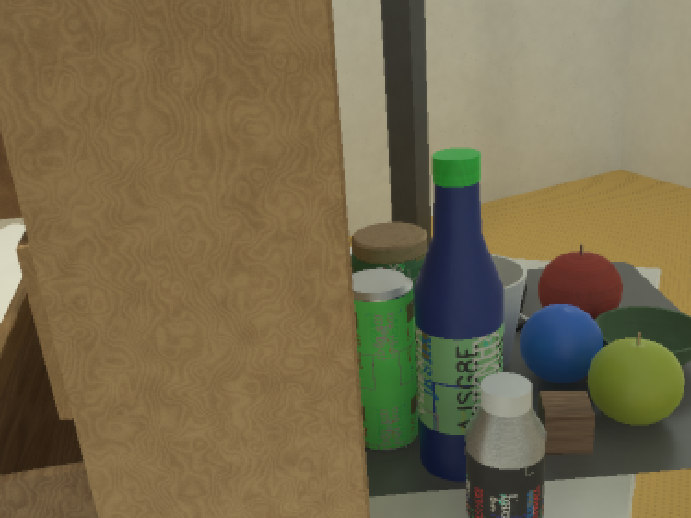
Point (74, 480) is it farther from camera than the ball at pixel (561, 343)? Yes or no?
No.
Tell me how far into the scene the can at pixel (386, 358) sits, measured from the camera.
About 57.3 cm.
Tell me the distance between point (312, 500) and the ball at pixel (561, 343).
About 27.8 cm.
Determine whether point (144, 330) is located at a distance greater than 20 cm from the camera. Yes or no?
Yes.
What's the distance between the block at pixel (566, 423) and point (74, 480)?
About 34.3 cm.
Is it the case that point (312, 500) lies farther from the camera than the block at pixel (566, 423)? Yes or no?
No.
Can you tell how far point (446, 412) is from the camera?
About 54.9 cm.
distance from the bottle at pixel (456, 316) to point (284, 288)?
About 15.2 cm.
